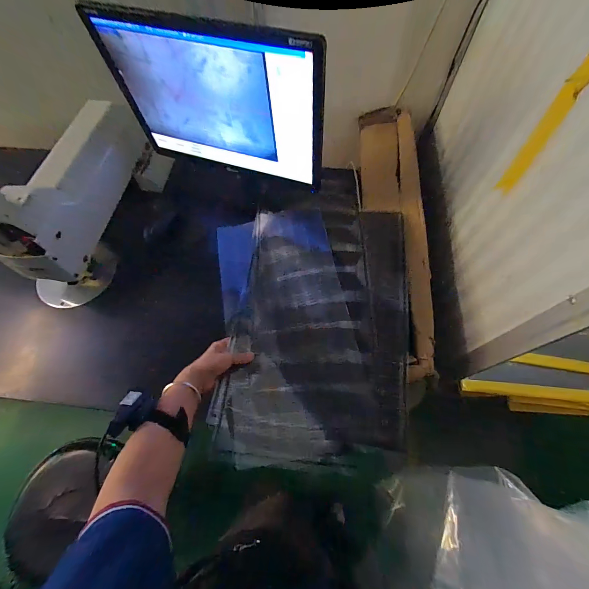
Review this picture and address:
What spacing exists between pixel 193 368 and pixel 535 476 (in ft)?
3.106

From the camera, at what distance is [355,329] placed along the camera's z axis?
1.882ft

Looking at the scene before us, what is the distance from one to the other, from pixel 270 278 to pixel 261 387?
0.238 metres

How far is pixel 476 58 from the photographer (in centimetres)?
67.2

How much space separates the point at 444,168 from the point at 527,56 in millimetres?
310

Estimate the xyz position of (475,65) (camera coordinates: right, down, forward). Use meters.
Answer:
(0.404, -0.507, 0.668)

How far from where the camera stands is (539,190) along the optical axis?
455 mm

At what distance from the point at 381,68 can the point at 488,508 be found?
96.8cm

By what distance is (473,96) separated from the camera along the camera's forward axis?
0.667 m

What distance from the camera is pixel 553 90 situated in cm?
44.6

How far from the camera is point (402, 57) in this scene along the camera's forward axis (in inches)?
29.41

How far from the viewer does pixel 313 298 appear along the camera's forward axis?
2.050ft

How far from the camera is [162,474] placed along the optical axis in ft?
1.184

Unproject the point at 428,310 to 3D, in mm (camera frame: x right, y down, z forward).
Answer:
(277, 35, 606)

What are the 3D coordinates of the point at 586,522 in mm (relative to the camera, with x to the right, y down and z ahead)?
(415, 325, 407)

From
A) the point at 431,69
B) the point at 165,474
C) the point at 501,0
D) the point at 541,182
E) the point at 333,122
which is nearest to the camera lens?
the point at 165,474

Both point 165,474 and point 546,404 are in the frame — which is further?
point 546,404

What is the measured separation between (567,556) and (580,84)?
0.604 m

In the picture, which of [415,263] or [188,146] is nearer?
[415,263]

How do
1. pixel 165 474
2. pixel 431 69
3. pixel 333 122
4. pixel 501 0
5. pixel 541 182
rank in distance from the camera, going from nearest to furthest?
pixel 165 474 → pixel 541 182 → pixel 501 0 → pixel 431 69 → pixel 333 122

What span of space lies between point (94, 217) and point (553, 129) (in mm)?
868

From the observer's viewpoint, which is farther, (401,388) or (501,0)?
(501,0)

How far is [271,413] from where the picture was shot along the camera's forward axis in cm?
52.2
